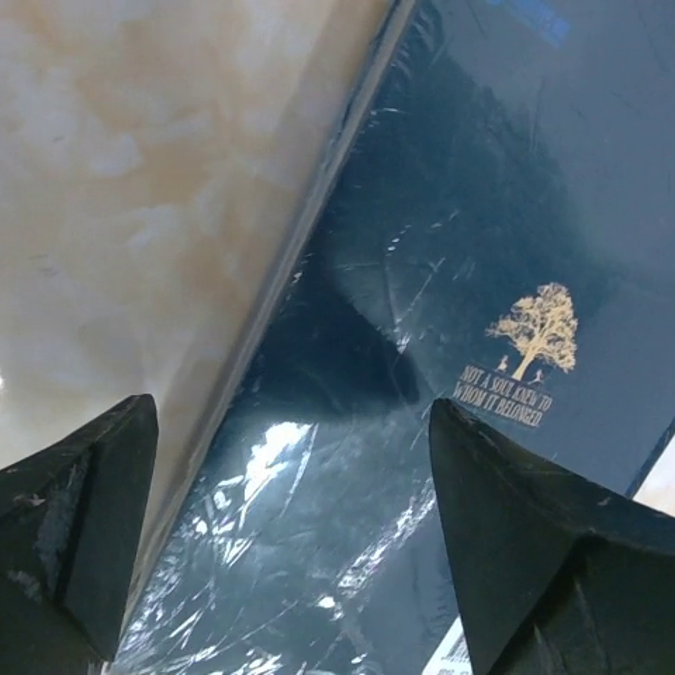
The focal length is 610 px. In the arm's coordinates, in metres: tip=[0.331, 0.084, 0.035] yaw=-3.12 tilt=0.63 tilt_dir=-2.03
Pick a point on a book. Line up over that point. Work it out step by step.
Book: at (591, 172)
Going straight down, the gripper lands at: (282, 408)
Offset right in the image ~ 0.083 m
Offset up in the image ~ 0.057 m
Image right, in the arm's axes = (cos(yaw), sin(yaw)) = (cos(-3.12), sin(-3.12)) = (-1.000, -0.022)
Image up, in the arm's axes = (-sin(yaw), cos(yaw)) = (0.022, -1.000)
Move = offset right * image right + offset up * image up = 0.083 * (-1.000, -0.022) + 0.057 * (0.022, -1.000) = (-0.082, -0.059) m
Goal = tip + move = (0.331, 0.084) + (-0.082, -0.059) = (0.249, 0.025) m
Length of the move = sqrt((-0.082)**2 + (-0.059)**2) = 0.101 m
Already lined up (within 0.02 m)? 0.101 >= 0.02, so no
